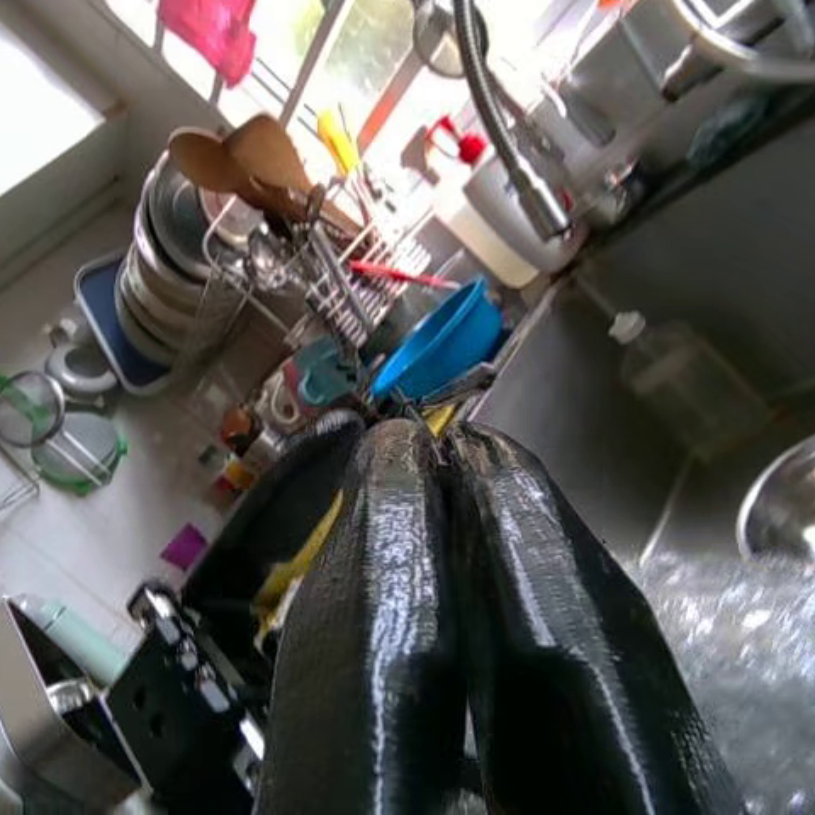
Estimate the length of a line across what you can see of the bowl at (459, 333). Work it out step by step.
True size: about 12.3 cm
Edges: (397, 387), (493, 305)
Size in pixels = sqrt((493 - 397)^2 + (387 - 305)^2) = 126 px
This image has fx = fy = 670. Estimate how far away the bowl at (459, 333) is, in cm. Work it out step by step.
Depth = focal length * true size / size in pixels = 670 * 12.3 / 126 = 65.4 cm
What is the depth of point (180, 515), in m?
1.128
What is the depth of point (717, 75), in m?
0.482
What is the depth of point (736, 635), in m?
0.157
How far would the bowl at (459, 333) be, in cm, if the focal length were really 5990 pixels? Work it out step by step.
Depth = focal length * true size / size in pixels = 5990 * 12.3 / 126 = 584.7 cm
